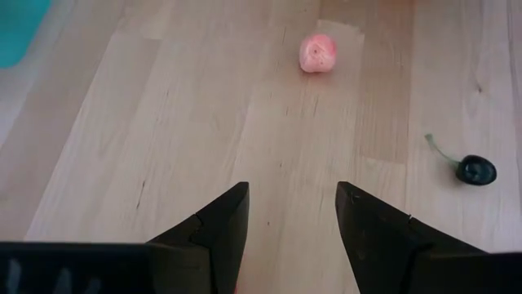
Since the dark cherry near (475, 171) won't move, the shallow teal plastic tray near (20, 27) must go to the right in the image to meet it.
Along the image's vertical axis, the shallow teal plastic tray near (20, 27) is displaced from the dark cherry in this direction: up.
